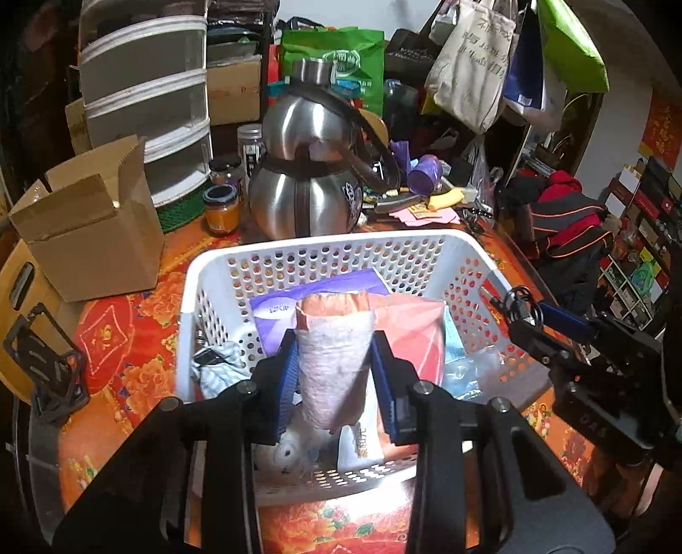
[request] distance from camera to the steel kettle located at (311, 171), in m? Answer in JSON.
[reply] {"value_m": 0.303}
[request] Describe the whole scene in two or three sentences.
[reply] A white perforated basket holding soft packs and other items sits on a table with a red and orange floral covering, and a gripper holds a pink and white item over it. Behind the basket are a rounded metal jug, jars, an open cardboard box and a stack of white drawers. Bags hang at the upper right, and the room around the table is cluttered.
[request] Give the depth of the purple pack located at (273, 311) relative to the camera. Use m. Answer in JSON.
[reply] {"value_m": 0.207}
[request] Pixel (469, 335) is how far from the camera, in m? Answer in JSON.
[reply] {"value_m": 0.287}
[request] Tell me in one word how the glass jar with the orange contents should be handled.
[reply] Carefully
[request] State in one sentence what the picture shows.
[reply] A black gripper holds a pink and white item above a white perforated basket of assorted things on a cluttered table.
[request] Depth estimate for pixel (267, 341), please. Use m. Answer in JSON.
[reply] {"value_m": 0.189}
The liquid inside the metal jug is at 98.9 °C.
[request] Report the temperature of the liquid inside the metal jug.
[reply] The liquid inside the metal jug is at 98.9 °C.
